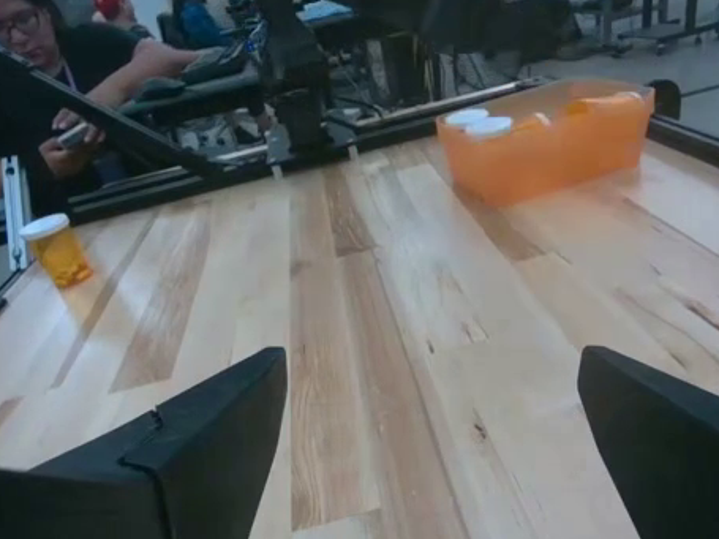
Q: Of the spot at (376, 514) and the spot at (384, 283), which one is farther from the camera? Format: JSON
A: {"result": "spot at (384, 283)"}
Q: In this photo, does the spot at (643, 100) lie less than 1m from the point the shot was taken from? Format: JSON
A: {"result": true}
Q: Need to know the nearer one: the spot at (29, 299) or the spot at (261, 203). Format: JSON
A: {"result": "spot at (29, 299)"}
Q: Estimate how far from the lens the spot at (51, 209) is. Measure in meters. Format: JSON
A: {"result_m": 0.715}
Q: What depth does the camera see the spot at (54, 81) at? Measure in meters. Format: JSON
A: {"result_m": 0.649}
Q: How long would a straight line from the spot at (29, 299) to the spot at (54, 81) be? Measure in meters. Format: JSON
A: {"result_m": 0.286}
